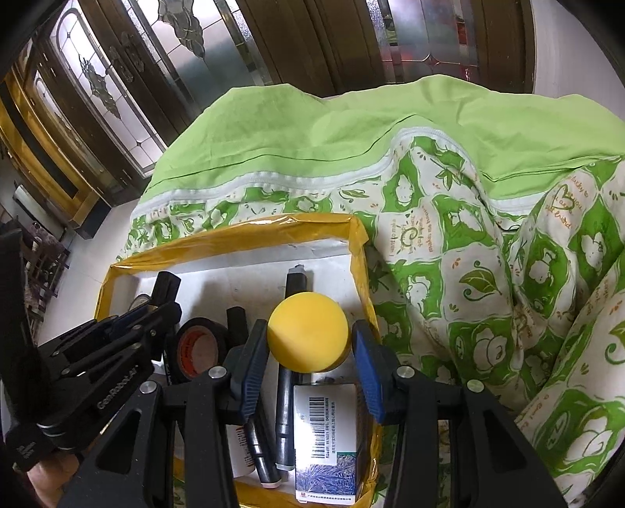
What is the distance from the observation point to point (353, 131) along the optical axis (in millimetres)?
228

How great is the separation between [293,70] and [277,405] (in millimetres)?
980

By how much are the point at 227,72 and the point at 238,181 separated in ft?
2.999

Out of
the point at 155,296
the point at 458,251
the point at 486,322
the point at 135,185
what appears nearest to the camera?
the point at 486,322

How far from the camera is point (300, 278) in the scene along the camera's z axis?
173mm

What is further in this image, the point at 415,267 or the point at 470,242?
the point at 415,267

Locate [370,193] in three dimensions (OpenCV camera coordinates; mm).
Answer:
(48, -57, 188)

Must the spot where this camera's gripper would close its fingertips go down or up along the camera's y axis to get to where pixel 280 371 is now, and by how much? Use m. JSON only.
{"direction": "down", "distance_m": 0.036}

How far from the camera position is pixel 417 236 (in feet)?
0.489

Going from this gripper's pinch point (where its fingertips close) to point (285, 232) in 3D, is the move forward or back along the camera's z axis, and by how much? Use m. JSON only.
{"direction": "forward", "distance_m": 0.035}

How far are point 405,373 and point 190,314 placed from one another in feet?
0.645

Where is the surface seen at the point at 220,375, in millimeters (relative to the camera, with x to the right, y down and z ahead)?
(-33, 40, 75)

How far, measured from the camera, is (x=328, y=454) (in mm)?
96

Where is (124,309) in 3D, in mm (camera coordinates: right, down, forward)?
(-236, 58, 230)

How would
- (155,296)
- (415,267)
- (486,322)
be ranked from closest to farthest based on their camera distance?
(486,322), (415,267), (155,296)

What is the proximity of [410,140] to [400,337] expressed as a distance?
14.0 cm

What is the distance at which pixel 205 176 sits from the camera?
229 millimetres

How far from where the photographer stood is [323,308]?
0.112 meters

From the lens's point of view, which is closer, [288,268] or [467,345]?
[467,345]

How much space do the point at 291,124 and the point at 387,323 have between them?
25.7 centimetres

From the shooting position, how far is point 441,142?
0.141 m

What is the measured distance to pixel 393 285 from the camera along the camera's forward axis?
0.163 m

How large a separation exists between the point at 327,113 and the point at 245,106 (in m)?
0.109

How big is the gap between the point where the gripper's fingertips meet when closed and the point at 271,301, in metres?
0.064

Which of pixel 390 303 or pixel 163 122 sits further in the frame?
pixel 163 122

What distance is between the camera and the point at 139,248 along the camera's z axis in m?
0.262

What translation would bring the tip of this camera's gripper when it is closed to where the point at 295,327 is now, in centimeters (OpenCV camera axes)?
(-0.9, -0.6, -1.9)
